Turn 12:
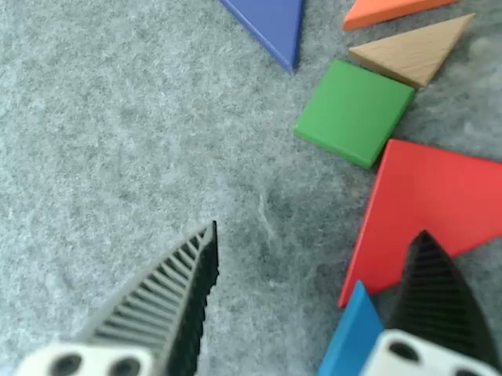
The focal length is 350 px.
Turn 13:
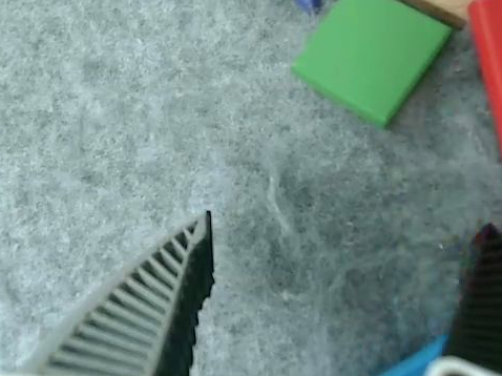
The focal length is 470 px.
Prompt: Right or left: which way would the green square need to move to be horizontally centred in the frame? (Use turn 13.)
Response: left

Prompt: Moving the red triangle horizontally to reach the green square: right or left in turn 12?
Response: left

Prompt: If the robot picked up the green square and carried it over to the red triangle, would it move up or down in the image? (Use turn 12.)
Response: down

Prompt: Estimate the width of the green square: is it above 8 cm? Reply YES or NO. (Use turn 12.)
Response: NO

